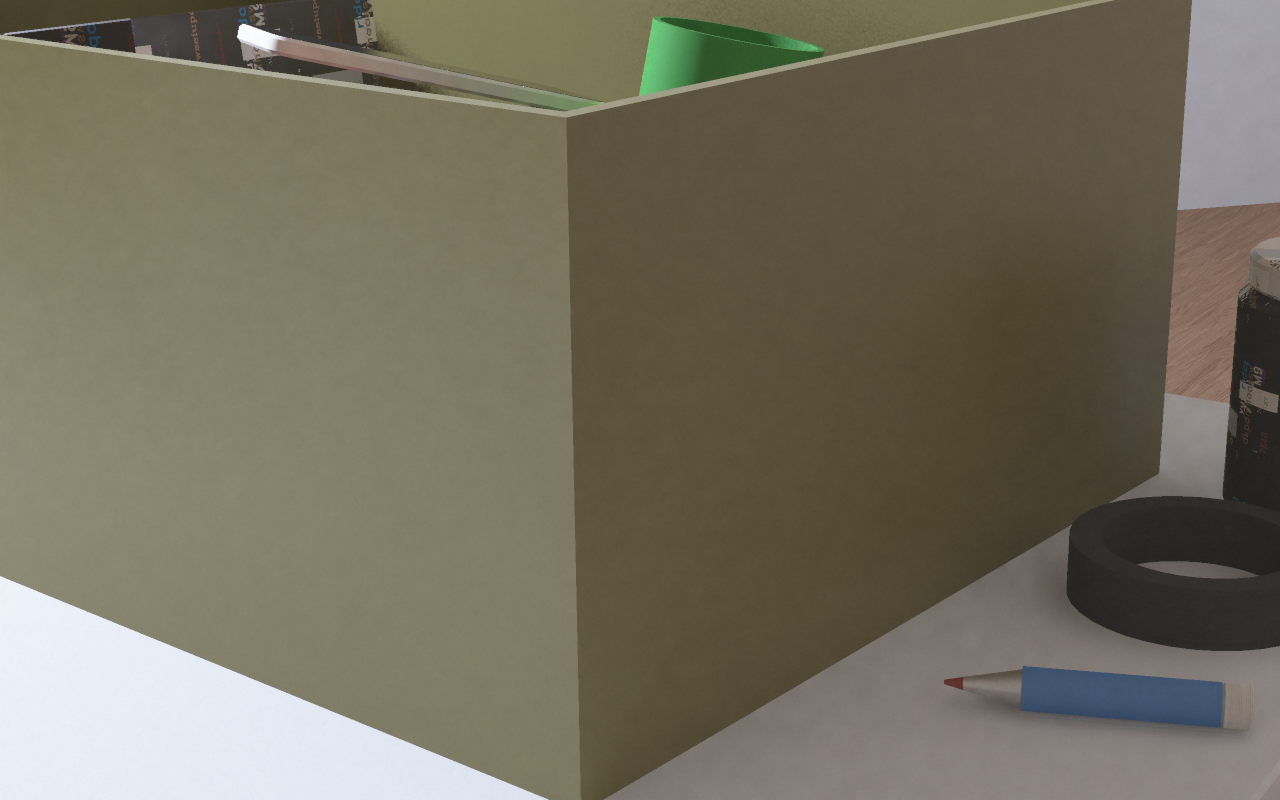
Question: Which has the larger distance to the camera, the phone seen at column 411, row 69 or the marker seen at column 1117, row 696?
Answer: phone

Question: Tell me by how much the surface at column 1253, row 328 is farther from the camera than the surface at column 386, row 200. In inches, please.
Answer: 8.4

Question: Estimate the extra distance from the camera to the surface at column 661, row 81 compared with the surface at column 168, row 347. In inches, please.
Answer: 6.4

Question: depth of the surface at column 813, row 795
In inches, please.
Answer: 26.2

Question: How far away does the surface at column 410, row 654 sit from the point where this was shot in inches?
Answer: 27.2

Question: What's the distance to the surface at column 574, row 537 from the camera position in inches?
Answer: 24.7

